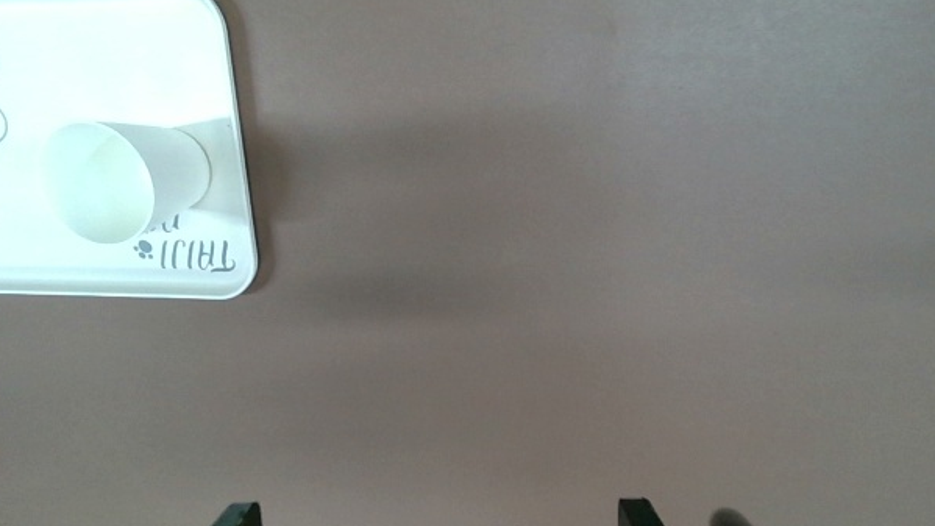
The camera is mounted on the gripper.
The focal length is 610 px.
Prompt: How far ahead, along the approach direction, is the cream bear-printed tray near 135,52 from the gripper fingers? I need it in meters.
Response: About 0.275 m.

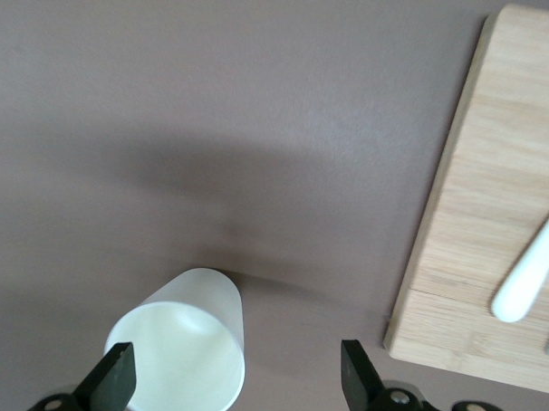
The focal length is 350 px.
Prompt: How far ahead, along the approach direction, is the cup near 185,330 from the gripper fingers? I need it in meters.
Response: About 0.089 m.

